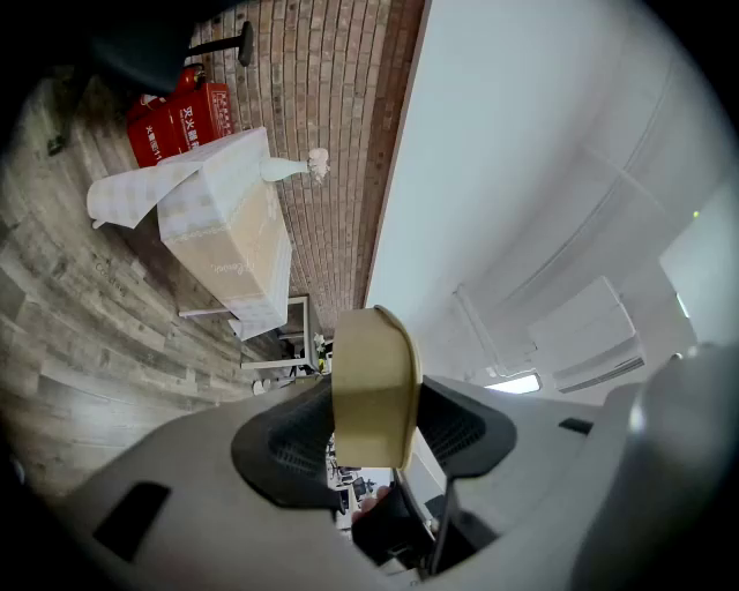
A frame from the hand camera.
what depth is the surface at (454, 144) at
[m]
about 0.807 m
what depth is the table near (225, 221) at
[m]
about 0.371 m
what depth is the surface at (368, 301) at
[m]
about 2.201 m
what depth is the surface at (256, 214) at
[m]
about 0.586 m
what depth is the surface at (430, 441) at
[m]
about 0.071 m
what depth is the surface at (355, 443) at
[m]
about 0.077 m
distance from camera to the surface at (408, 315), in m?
about 2.874 m
